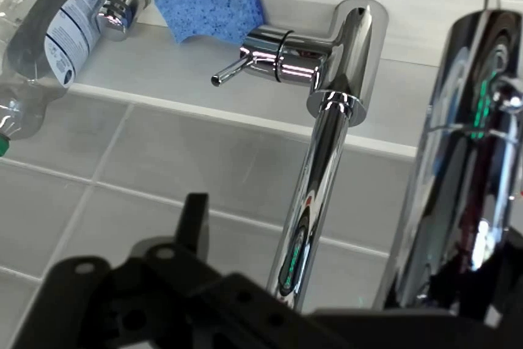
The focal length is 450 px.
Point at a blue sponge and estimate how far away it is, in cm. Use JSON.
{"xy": [205, 7], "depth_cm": 45.9}
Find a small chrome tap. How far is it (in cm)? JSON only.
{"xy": [327, 64], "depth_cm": 39.1}
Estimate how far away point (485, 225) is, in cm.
12.6
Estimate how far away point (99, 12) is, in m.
0.46
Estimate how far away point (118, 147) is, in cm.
46.7
